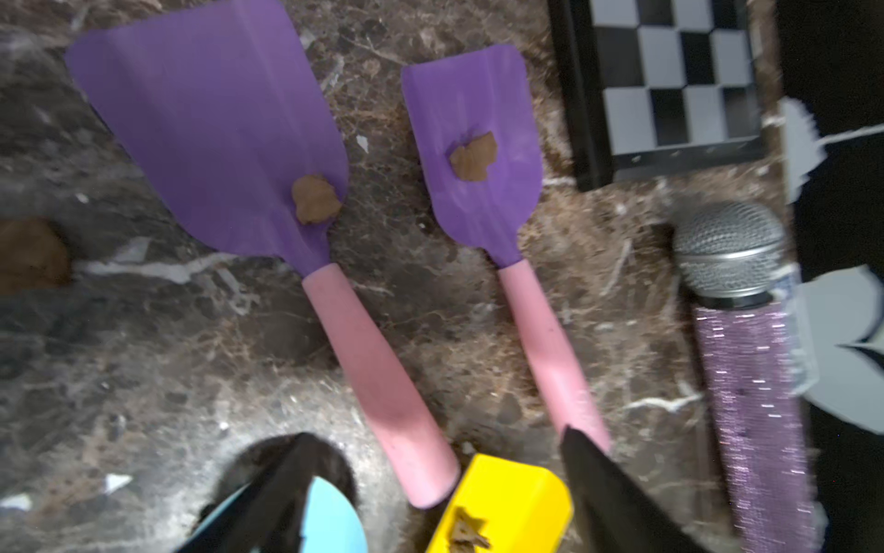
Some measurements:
If this photo were rotated 90 degrees clockwise, would the purple hand trowel seen at x=468, y=95 be above or below the glittery purple stick seen at x=744, y=338? above
To bring the glittery purple stick seen at x=744, y=338 into the middle of the view after focusing on the purple hand trowel seen at x=468, y=95, should I tell the operator to pan right or left? right
If you spun the picture half a turn, which of the glittery purple stick seen at x=744, y=338 or the purple hand trowel seen at x=468, y=95 would sit higher in the frame? the glittery purple stick
